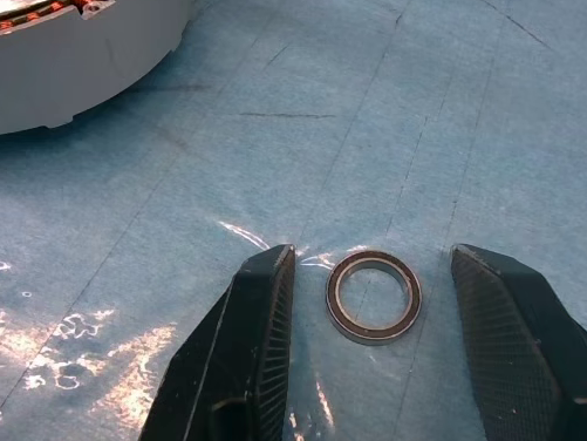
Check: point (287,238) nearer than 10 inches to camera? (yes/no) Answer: yes
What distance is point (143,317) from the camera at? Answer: 4.0 inches
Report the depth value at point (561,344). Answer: 2.5 inches
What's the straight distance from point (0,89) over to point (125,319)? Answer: 2.3 inches
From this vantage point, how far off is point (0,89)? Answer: 4.0 inches
